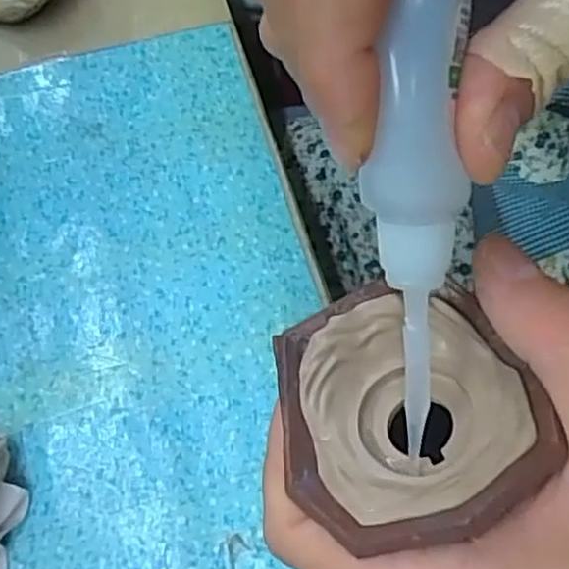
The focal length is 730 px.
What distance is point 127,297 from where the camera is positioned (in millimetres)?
257

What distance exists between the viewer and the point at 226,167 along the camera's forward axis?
0.275 m

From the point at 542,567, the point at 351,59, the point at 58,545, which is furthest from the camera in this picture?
the point at 58,545

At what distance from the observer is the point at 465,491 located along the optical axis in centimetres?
16.1

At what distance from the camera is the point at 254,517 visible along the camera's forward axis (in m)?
0.236

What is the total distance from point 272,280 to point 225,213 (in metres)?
0.031

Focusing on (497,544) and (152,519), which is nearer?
(497,544)

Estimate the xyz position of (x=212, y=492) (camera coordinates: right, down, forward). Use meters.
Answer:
(-0.023, 0.066, 0.238)

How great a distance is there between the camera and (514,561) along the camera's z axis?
15.8 cm

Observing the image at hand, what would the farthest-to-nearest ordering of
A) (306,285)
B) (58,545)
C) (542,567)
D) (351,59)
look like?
(306,285)
(58,545)
(542,567)
(351,59)

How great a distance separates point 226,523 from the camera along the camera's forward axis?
0.772ft

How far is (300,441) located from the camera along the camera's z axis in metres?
0.183

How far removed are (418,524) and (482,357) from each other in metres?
0.041

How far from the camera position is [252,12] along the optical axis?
61.8cm

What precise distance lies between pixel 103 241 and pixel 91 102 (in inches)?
2.38

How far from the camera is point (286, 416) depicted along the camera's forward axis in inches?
7.25

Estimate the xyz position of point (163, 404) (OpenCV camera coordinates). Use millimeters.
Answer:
(-41, 40, 246)

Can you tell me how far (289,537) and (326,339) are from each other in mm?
47

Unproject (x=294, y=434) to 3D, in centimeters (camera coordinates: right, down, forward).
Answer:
(0.2, 3.7, 18.3)

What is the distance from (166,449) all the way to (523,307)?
0.420 ft

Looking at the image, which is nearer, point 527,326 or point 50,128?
point 527,326

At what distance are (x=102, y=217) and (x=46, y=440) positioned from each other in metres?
0.081

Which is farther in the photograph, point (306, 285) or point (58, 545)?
point (306, 285)
